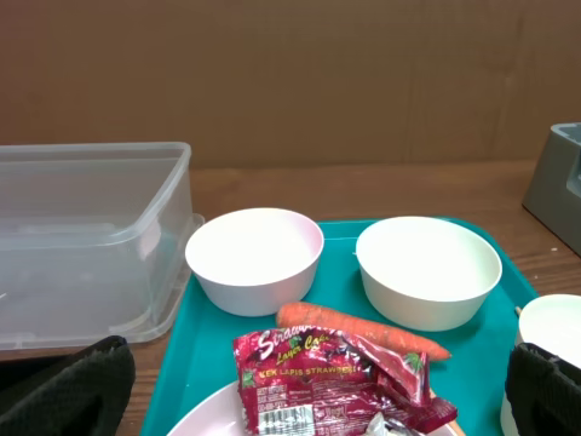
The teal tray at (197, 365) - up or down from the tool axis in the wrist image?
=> Down from the camera's view.
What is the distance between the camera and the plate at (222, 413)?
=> 24.3 centimeters, roughly.
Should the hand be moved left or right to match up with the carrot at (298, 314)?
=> It's left for the carrot at (298, 314).
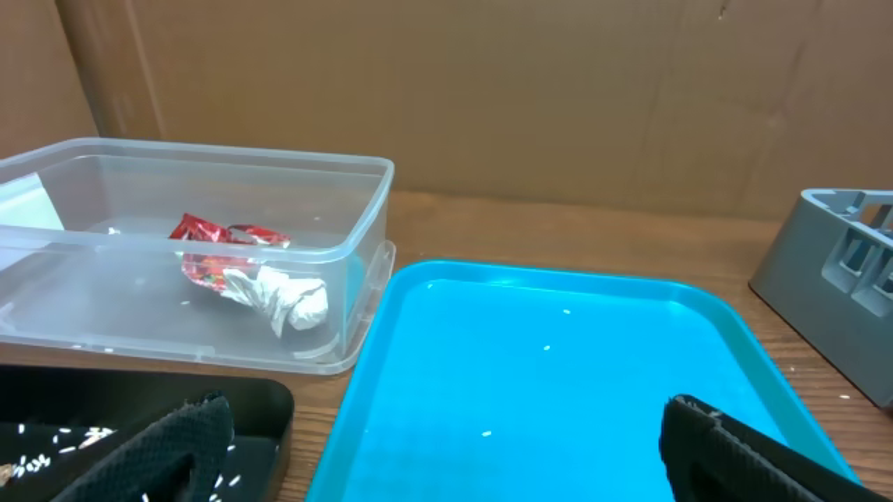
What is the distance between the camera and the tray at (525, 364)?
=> 34.2 centimeters, roughly.
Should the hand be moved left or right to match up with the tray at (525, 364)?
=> It's right for the tray at (525, 364).
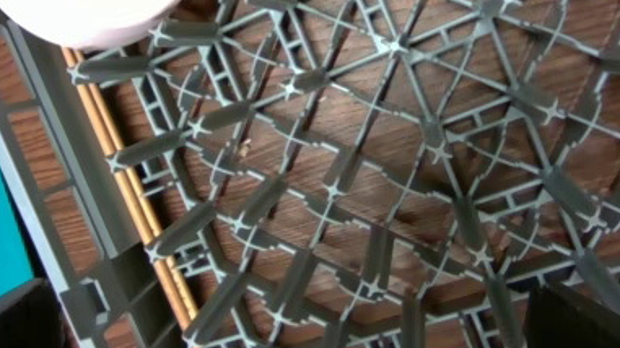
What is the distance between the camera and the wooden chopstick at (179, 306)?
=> 34.9 centimeters, roughly.
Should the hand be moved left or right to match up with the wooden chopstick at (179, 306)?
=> It's left for the wooden chopstick at (179, 306).
